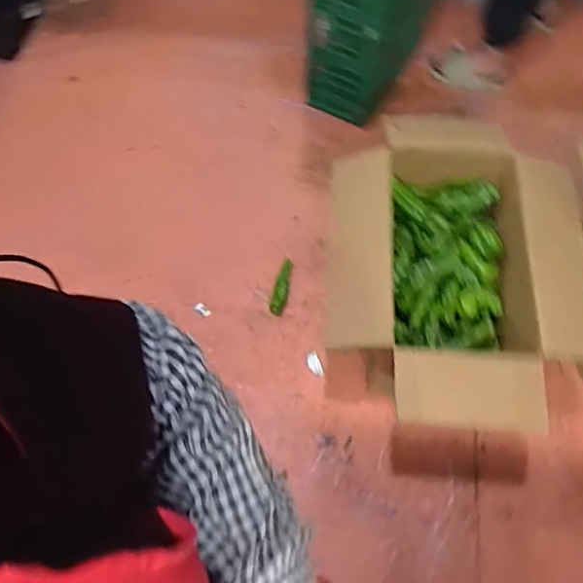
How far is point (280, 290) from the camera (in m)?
1.671
